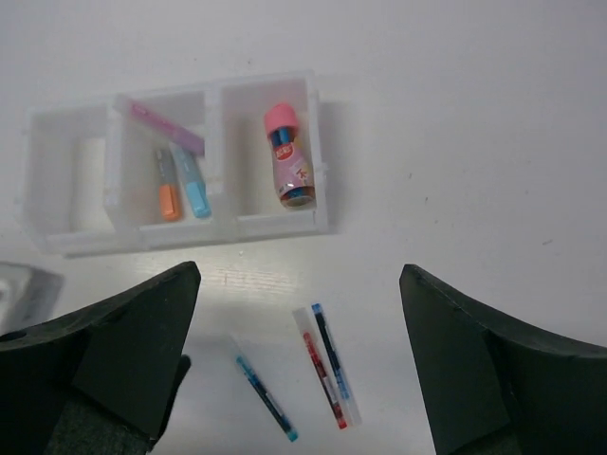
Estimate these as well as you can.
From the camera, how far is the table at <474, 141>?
~471 millimetres
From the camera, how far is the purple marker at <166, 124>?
~456 millimetres
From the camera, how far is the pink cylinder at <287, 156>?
~441 millimetres
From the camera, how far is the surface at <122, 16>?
~564 millimetres
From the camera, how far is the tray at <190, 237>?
~447 millimetres
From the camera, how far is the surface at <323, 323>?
~436 millimetres
